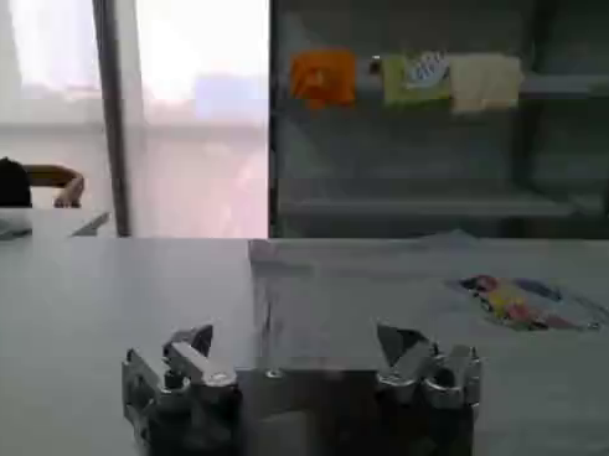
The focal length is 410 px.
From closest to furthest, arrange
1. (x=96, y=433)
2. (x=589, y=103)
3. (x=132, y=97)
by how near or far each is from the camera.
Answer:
(x=96, y=433)
(x=589, y=103)
(x=132, y=97)

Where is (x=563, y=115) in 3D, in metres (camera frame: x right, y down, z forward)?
(0.824, -0.359, 1.375)

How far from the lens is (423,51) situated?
1538 millimetres

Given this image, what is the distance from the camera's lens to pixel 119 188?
178.7 centimetres

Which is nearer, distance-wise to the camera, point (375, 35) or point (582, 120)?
point (582, 120)

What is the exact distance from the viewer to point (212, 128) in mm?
1734

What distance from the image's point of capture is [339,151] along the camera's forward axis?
158.1 cm

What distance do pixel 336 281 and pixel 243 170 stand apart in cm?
131.7

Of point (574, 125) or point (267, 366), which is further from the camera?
point (574, 125)

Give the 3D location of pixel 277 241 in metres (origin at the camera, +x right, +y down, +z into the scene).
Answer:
(-0.048, 0.022, 0.699)

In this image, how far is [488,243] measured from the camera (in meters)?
0.723

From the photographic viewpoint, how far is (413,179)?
160.9 cm

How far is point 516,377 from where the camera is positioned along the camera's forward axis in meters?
0.369

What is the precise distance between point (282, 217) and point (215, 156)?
0.433m

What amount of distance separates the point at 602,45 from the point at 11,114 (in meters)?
2.186

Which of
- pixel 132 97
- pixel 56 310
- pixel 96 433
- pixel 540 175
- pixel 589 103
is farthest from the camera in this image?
pixel 132 97

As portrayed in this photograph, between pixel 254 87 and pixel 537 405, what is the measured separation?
158.0 cm

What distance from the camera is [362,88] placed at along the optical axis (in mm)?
1180

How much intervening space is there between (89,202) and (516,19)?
6.197 ft

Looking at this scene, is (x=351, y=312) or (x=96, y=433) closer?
(x=96, y=433)

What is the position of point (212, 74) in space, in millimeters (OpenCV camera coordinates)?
(-383, -634, 1674)

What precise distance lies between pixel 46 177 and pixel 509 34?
6.155 feet

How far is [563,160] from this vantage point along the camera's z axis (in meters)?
1.374
